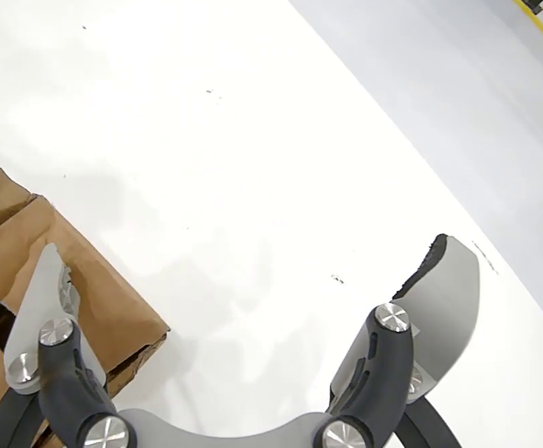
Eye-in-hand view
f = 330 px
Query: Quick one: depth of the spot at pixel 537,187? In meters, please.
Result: 1.420 m
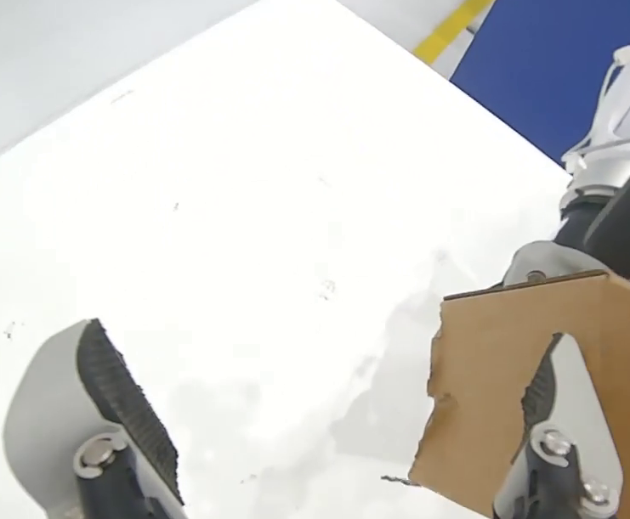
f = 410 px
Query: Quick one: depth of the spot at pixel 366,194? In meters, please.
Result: 0.485 m
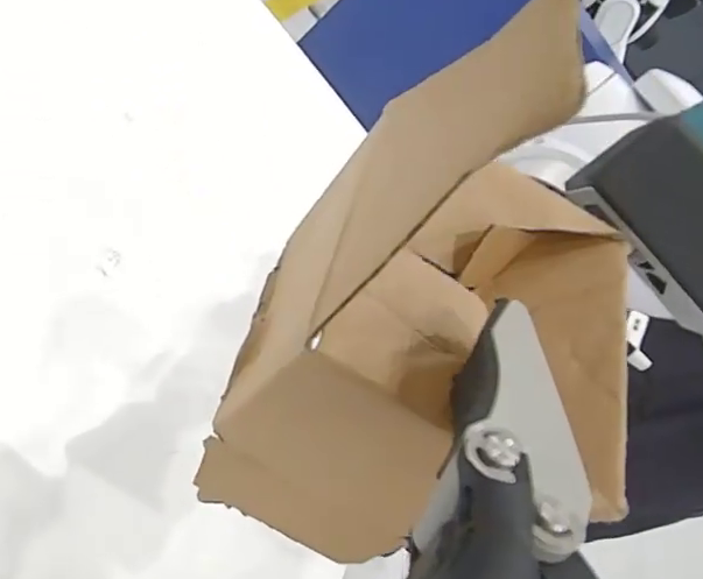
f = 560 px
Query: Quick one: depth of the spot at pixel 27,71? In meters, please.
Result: 0.365 m
